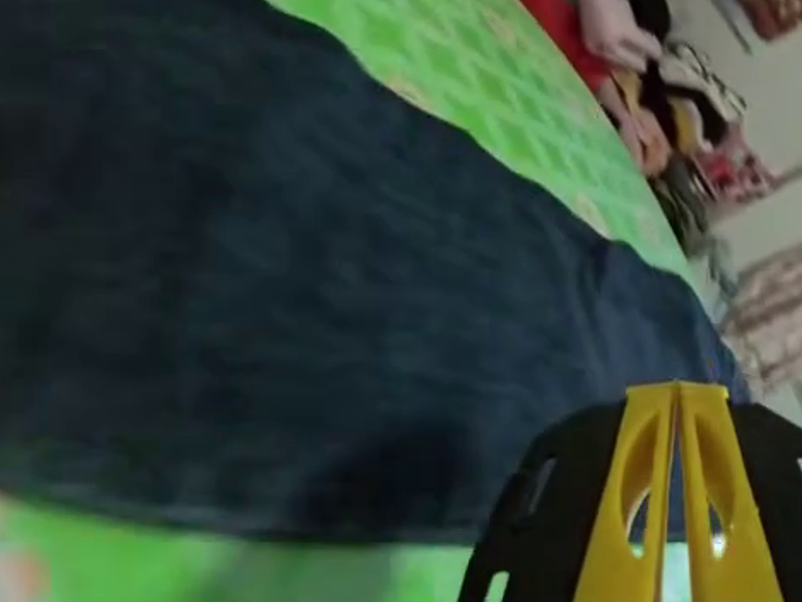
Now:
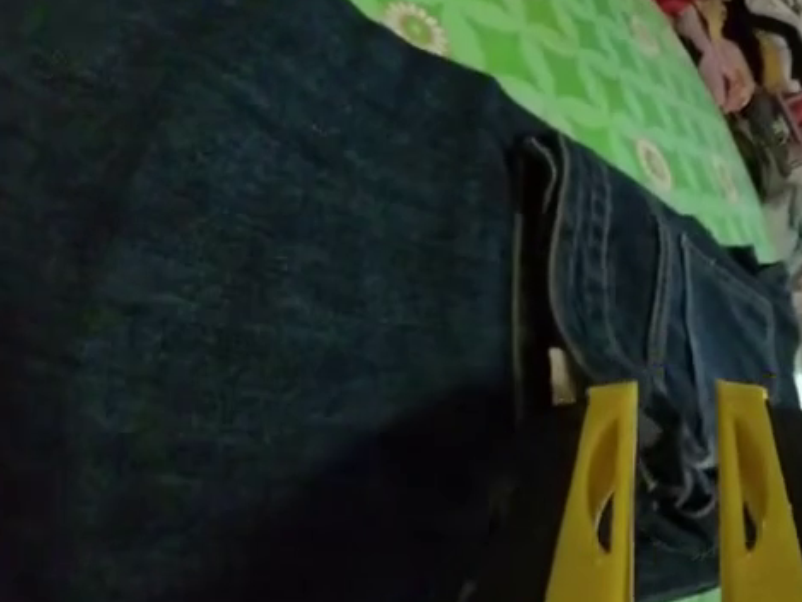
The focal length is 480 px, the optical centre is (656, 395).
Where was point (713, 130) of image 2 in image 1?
[639, 189]
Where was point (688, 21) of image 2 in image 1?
[607, 94]
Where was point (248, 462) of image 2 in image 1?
[322, 373]
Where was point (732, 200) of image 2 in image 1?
[661, 252]
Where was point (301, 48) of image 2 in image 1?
[340, 99]
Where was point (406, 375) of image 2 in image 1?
[428, 335]
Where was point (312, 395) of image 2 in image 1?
[366, 336]
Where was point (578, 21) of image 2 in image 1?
[522, 95]
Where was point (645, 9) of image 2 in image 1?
[572, 83]
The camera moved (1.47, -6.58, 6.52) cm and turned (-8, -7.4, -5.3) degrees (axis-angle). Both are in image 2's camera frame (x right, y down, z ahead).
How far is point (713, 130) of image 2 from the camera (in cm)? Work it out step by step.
Same point in image 1: (639, 189)
Lens distortion: too large to triangulate
Depth by eye ≈ 69.0 cm
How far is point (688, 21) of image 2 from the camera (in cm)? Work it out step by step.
Same point in image 1: (607, 94)
Lens distortion: too large to triangulate
Depth by eye ≈ 125.3 cm
